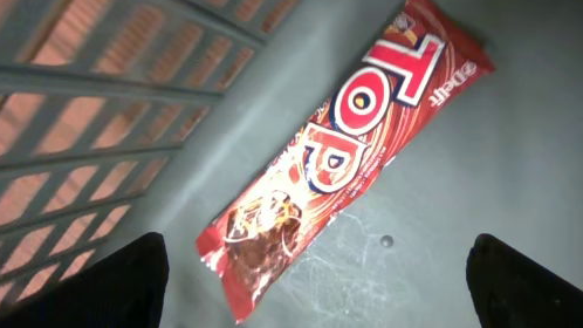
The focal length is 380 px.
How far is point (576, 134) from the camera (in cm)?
17.8
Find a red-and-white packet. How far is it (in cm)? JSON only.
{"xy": [424, 62], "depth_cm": 17.1}
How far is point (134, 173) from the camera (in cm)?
18.2
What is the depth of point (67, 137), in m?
0.126
